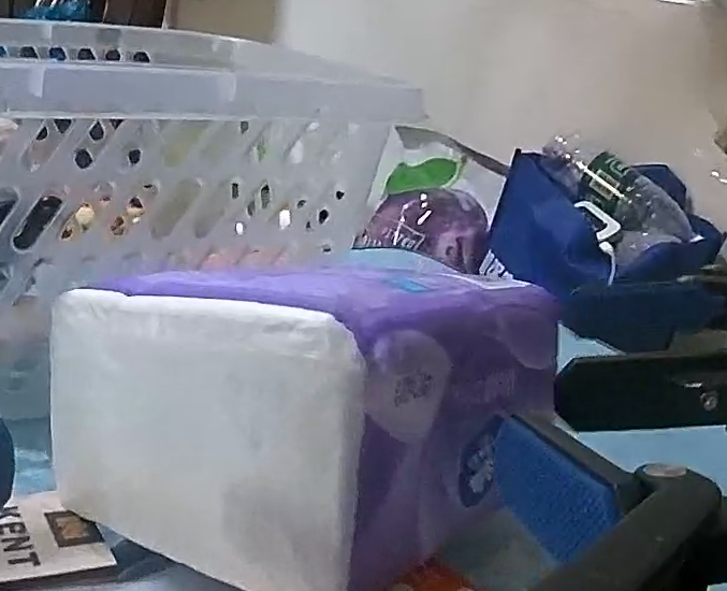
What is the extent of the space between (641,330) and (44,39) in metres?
0.307

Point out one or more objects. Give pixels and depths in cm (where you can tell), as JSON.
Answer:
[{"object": "tissue pack", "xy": [307, 434], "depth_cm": 14.6}, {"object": "clear basket", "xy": [39, 208]}]

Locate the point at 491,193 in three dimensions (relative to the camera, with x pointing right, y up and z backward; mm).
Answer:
(175, 135, -1072)

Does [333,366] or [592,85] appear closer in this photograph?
[333,366]

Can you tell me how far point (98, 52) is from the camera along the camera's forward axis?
38.4 centimetres

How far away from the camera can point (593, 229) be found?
80.3 cm

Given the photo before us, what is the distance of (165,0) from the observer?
5.267 feet

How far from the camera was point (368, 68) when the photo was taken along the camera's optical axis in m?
1.208

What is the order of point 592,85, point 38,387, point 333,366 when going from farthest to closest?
point 592,85 > point 38,387 > point 333,366

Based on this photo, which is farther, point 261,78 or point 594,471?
point 261,78

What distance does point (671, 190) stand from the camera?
0.858m

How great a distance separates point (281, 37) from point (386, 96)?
113.8 cm

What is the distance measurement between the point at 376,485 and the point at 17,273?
14.5 centimetres

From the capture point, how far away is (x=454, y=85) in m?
1.094

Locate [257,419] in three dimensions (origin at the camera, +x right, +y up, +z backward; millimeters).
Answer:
(-20, -23, -148)

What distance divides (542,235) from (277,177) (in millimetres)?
592

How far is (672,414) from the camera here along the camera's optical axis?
0.193 meters

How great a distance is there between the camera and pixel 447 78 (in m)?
1.100
